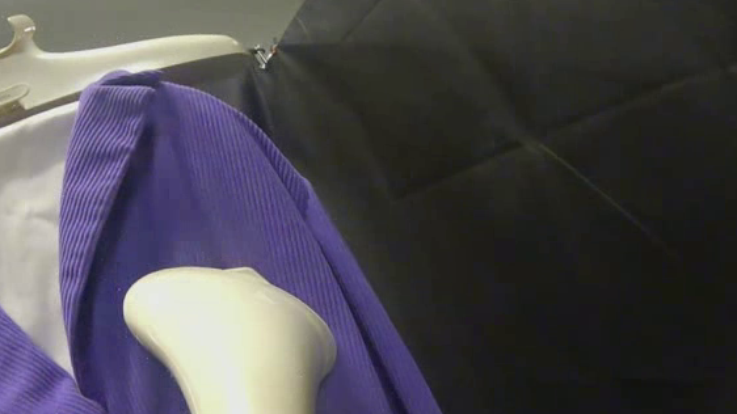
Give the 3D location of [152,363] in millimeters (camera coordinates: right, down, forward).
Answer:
(-115, 95, 195)

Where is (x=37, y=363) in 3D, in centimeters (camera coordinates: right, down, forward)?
(-16.6, 8.4, 15.5)

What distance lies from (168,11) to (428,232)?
2.028 metres

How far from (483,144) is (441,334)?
42.6 centimetres

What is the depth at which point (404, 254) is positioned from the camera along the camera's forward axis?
35.58 inches

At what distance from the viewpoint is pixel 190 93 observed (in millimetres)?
282

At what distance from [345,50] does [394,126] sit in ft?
0.892

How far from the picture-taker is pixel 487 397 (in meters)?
0.708

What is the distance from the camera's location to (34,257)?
7.89 inches

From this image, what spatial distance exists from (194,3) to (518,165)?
7.032 ft

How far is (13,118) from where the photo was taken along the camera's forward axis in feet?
0.803

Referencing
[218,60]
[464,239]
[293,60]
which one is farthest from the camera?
[293,60]

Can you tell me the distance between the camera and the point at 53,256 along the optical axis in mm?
205

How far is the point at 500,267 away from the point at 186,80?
1.840 ft

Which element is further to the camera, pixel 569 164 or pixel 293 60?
pixel 293 60

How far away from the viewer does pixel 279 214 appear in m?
0.261

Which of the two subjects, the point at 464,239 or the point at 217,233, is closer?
the point at 217,233

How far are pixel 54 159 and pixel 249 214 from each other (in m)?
0.145

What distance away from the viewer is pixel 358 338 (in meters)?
0.245

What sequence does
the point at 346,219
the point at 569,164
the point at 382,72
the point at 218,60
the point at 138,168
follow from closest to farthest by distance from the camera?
the point at 138,168 < the point at 218,60 < the point at 569,164 < the point at 382,72 < the point at 346,219

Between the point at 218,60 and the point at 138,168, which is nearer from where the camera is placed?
the point at 138,168

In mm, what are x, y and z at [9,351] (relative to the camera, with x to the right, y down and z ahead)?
(-181, 76, 151)

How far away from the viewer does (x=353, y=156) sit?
1018 millimetres
